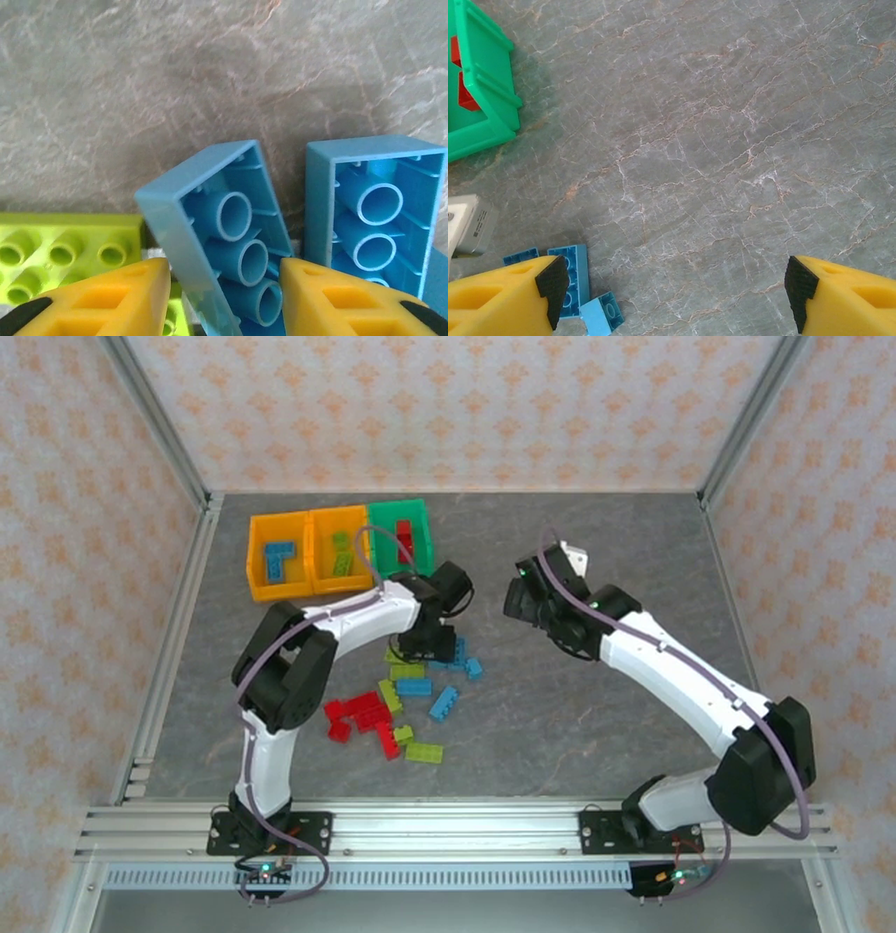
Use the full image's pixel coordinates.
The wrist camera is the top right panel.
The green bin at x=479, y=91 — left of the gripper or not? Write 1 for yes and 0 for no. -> 1
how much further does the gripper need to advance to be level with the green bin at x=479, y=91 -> Looks like 8.2 in.
